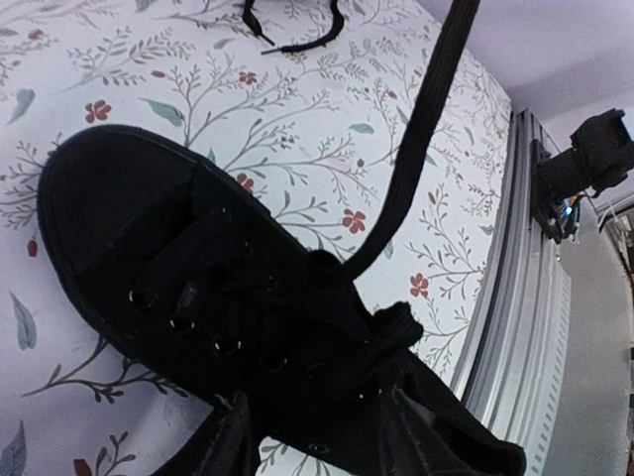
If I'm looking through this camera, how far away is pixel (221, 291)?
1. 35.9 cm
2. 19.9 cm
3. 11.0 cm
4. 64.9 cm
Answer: 3.
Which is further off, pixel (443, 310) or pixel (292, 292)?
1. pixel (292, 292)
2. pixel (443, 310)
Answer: 2.
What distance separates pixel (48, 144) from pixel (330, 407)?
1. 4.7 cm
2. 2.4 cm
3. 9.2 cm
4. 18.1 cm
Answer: 4.
